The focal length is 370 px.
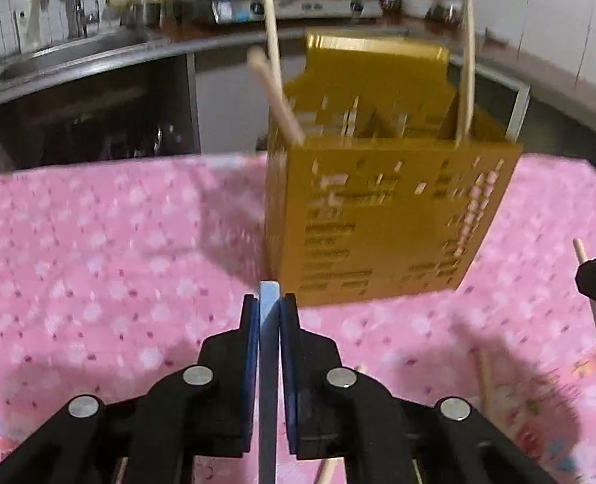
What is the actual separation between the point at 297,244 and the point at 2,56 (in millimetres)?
1406

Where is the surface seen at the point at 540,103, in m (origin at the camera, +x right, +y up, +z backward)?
(0.818, 0.437, -0.961)

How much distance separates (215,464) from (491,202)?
0.759 feet

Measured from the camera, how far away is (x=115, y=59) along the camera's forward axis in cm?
71.4

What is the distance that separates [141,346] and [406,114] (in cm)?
24.3

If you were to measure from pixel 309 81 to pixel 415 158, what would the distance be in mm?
87

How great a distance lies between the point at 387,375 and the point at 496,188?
0.454ft

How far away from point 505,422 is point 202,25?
116.2 cm

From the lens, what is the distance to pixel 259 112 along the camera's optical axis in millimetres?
1158

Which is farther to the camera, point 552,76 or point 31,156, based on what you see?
point 552,76

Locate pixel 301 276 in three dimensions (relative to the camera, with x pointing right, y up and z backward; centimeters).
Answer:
(0.2, -2.2, -23.4)

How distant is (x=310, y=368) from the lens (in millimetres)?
80

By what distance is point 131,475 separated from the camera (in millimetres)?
45

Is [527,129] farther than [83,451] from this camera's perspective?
Yes

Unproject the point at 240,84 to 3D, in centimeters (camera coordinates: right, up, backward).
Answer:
(-16.9, 47.8, -103.1)

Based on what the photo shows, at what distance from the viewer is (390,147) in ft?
0.577

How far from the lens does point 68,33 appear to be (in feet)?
3.224

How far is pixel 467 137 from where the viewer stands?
0.793 feet

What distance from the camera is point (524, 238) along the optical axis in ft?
1.085

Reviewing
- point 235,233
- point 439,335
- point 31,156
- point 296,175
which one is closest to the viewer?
point 296,175

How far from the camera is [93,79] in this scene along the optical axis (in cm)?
77.1

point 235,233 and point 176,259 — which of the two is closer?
point 176,259

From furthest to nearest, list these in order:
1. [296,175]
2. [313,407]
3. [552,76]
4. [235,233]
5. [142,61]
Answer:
[552,76]
[142,61]
[235,233]
[296,175]
[313,407]
